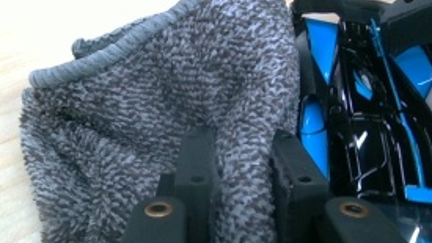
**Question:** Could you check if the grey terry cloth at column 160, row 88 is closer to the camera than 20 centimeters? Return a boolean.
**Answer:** True

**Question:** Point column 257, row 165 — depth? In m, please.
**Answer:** About 0.082 meters.

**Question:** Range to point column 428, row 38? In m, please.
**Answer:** 0.138 meters, roughly.

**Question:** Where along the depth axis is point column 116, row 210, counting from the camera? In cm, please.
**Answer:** Roughly 9.1 centimeters.

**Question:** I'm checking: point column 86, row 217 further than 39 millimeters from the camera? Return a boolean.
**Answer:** True

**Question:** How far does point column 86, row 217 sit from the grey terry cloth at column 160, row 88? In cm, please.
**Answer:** Straight line: 4.2 centimeters.

